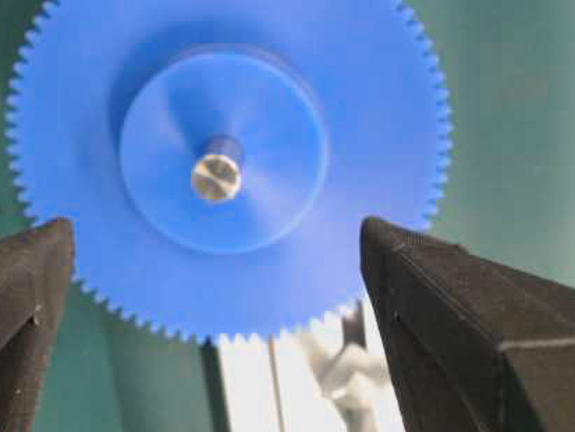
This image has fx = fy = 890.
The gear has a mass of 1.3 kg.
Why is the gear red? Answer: It isn't red; it's blue.
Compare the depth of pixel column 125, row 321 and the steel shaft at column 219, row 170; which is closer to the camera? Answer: the steel shaft at column 219, row 170
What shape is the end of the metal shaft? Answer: The end of the metal shaft is round.
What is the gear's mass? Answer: The gear's mass is 1.3 kg.
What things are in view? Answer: A toothed wheel with a raised hub, a metal shaft, two dark gripper fingers and some white items on a green surface are in view.
